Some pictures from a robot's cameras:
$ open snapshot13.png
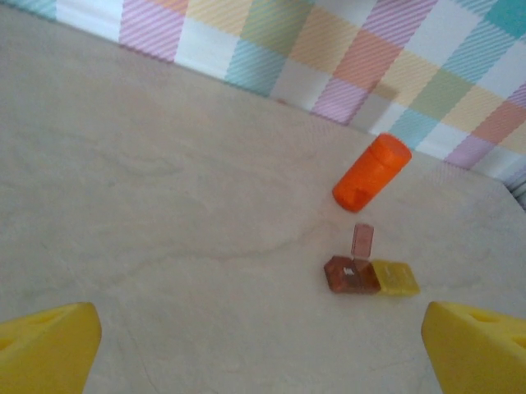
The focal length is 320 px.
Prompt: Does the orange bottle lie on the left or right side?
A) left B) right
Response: B

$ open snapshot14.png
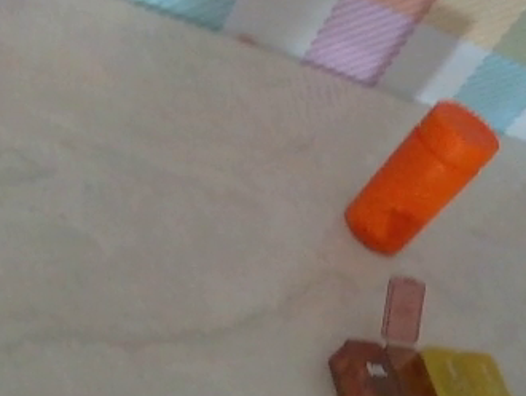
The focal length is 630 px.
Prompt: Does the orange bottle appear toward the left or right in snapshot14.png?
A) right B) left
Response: A

